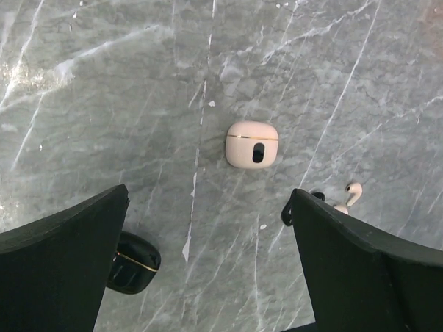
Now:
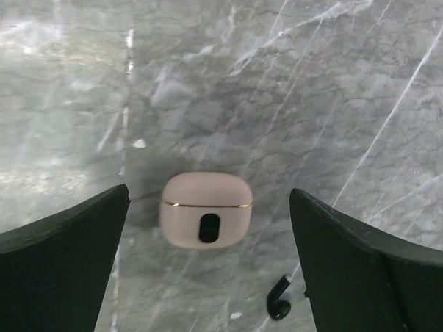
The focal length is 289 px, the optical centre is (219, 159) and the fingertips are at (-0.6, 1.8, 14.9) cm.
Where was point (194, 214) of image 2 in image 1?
[250, 142]
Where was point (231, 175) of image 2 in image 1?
[265, 123]
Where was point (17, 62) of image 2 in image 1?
[148, 48]
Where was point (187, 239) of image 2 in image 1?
[245, 160]
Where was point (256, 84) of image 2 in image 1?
[274, 71]
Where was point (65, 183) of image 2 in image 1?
[168, 127]
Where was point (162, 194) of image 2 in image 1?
[228, 133]
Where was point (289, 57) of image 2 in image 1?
[290, 56]
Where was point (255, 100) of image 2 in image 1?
[273, 81]
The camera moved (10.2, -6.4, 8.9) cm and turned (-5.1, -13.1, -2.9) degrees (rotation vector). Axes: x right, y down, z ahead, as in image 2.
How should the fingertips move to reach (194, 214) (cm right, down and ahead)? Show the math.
Same point in image 1: (250, 142)
Lens distortion: small
Corrected for the turn = (250, 142) rotated by (5.1, 13.1, 2.9) degrees = (322, 118)
Shift in x = 322 − 194 = 128 px
Pixels from centre = 322 − 219 = 103 px
Depth = (focal length × move right − pixels from centre × move ahead) ÷ shift = (289 × 10.2 − 103 × 8.9) ÷ 128 = (2947.8 − 916.7) ÷ 128 = 2031.1 ÷ 128 = 15.9 cm
Right of the camera = (x − centre x) × depth ÷ focal length = (194 − 219) × 15.9 ÷ 289 = -1.4 cm
Down from the camera = (y − centre y) × depth ÷ focal length = (214 − 159) × 15.9 ÷ 289 = 3.0 cm
From the fingertips = (right, down, depth) − fingertips = (-1.4, 3.0, 15.9) − (-0.6, 1.8, 14.9) = (-0.8, 1.2, 1.0) cm
Between the fingers? maybe
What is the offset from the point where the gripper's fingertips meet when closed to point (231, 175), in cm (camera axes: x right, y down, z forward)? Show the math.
Same point in image 1: (265, 123)
Lens distortion: small
Corrected for the turn = (265, 123) rotated by (5.1, 13.1, 2.9) degrees = (341, 97)
Shift in x = 341 − 231 = 110 px
Pixels from centre = 341 − 219 = 122 px
Depth = (focal length × move right − pixels from centre × move ahead) ÷ shift = (289 × 10.2 − 122 × 8.9) ÷ 110 = (2947.8 − 1085.8) ÷ 110 = 1862 ÷ 110 = 16.9 cm
Right of the camera = (x − centre x) × depth ÷ focal length = (231 − 219) × 16.9 ÷ 289 = 0.7 cm
Down from the camera = (y − centre y) × depth ÷ focal length = (175 − 159) × 16.9 ÷ 289 = 0.9 cm
From the fingertips = (right, down, depth) − fingertips = (0.7, 0.9, 16.9) − (-0.6, 1.8, 14.9) = (1.3, -0.9, 2.0) cm
Between the fingers? no
